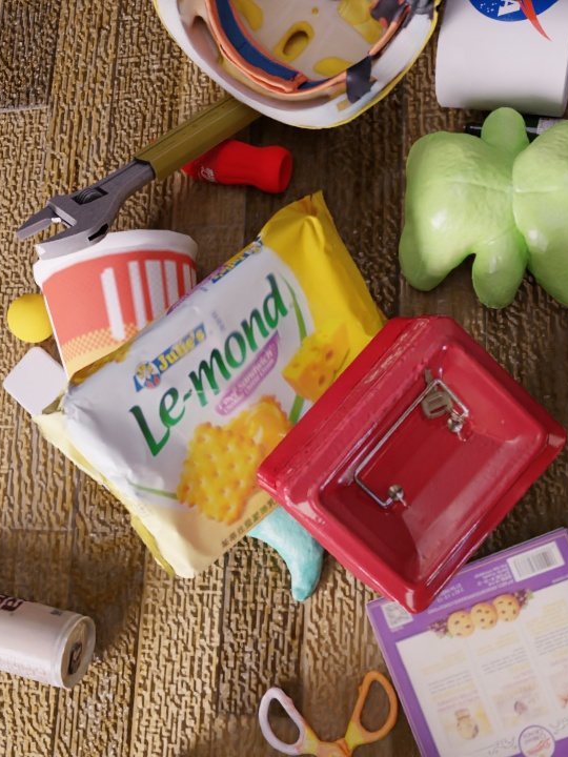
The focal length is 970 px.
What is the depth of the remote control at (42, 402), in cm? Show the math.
Edge pixels: (12, 369), (107, 484)
True span parallel to the image plane ~ 12.0 cm
Span in the image = sqrt((107 - 12)**2 + (484 - 369)**2) = 149 px
Distance = focal length * true span / span in the image = 970 * 12.0 / 149 = 78.1 cm
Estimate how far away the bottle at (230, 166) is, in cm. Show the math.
Edge pixels: (182, 167), (287, 186)
True span parallel to the image plane ~ 8.6 cm
Span in the image = sqrt((287 - 182)**2 + (186 - 167)**2) = 107 px
Distance = focal length * true span / span in the image = 970 * 8.6 / 107 = 78.0 cm
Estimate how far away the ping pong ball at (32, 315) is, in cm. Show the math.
Edge pixels: (29, 293), (29, 343)
True span parallel to the image plane ~ 4.0 cm
Span in the image = 343 - 293 = 50 px
Distance = focal length * true span / span in the image = 970 * 4.0 / 50 = 77.6 cm
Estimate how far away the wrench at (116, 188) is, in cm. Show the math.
Edge pixels: (37, 244), (260, 113)
True span parallel to the image plane ~ 19.5 cm
Span in the image = sqrt((260 - 37)**2 + (244 - 113)**2) = 259 px
Distance = focal length * true span / span in the image = 970 * 19.5 / 259 = 73.0 cm
